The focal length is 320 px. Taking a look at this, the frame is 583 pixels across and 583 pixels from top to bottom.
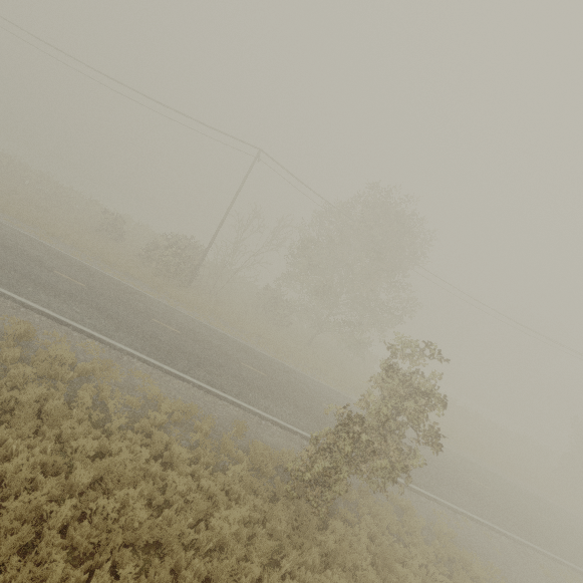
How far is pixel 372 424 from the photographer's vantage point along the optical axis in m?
9.84

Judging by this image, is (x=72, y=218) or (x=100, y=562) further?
(x=72, y=218)

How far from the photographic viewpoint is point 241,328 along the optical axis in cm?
2351

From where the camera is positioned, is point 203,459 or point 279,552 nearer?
point 279,552

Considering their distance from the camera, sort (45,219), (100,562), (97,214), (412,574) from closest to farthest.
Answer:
(100,562) < (412,574) < (45,219) < (97,214)

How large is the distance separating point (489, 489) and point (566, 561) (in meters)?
4.02

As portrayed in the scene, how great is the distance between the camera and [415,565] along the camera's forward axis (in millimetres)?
9543

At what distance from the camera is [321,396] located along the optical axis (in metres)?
18.3

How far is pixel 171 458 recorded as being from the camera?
906 cm

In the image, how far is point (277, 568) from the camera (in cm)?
770

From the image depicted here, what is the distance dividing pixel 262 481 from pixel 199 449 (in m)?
2.26

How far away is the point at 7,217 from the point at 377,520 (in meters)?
25.4

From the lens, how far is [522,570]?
12.7 m

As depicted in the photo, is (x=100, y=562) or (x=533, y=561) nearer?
(x=100, y=562)

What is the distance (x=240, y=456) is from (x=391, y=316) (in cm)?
1724

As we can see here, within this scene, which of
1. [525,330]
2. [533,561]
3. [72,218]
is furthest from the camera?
[525,330]

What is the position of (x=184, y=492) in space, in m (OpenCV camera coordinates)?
(-2.71, 5.10, 8.12)
